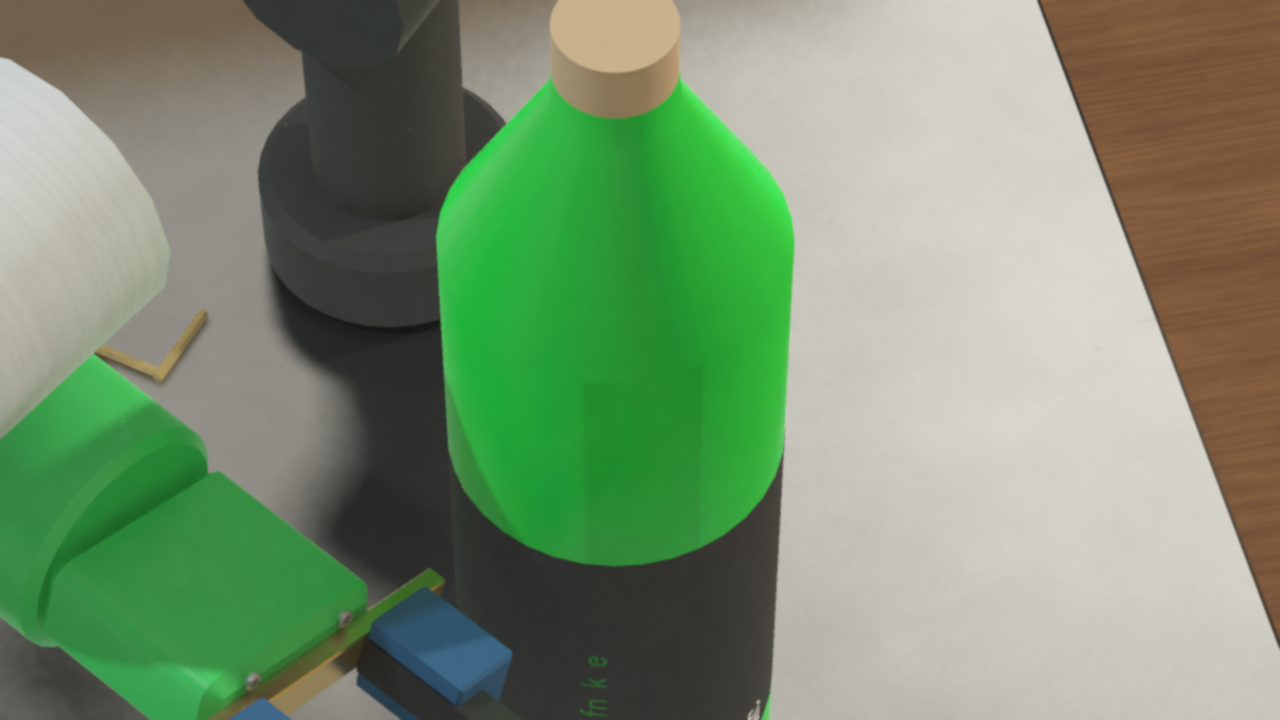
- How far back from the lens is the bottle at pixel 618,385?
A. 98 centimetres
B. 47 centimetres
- A.
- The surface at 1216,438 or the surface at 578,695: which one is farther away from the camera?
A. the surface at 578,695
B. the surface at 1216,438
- B.
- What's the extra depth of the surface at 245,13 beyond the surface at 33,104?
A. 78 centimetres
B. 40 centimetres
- B.
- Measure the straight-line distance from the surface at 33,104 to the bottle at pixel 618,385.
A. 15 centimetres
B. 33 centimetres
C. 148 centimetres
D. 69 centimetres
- A.
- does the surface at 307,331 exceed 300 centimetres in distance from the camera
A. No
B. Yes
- A.
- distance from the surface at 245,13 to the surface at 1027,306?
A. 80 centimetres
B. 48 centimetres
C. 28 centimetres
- C.
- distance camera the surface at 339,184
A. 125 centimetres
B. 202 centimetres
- A.
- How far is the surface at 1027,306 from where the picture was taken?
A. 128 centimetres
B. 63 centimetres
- A.
